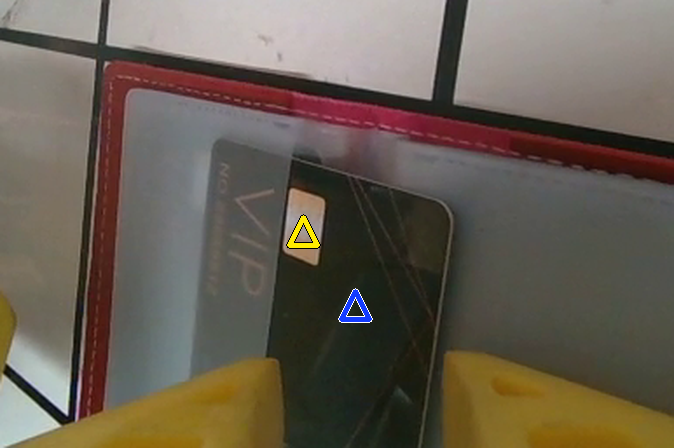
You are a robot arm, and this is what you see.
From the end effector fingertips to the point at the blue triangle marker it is 0.02 meters.
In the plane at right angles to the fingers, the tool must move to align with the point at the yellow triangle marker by 0.01 meters left and 0.00 meters up.
